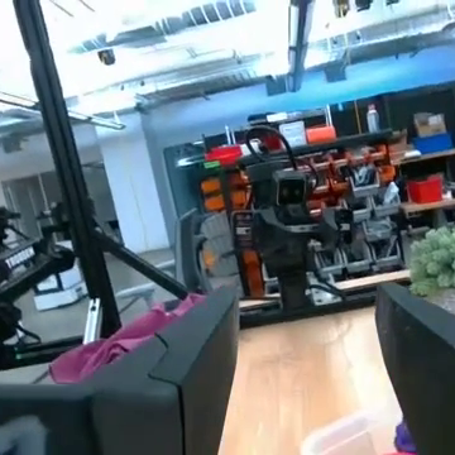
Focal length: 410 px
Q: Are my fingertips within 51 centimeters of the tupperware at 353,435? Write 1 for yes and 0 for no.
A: 1
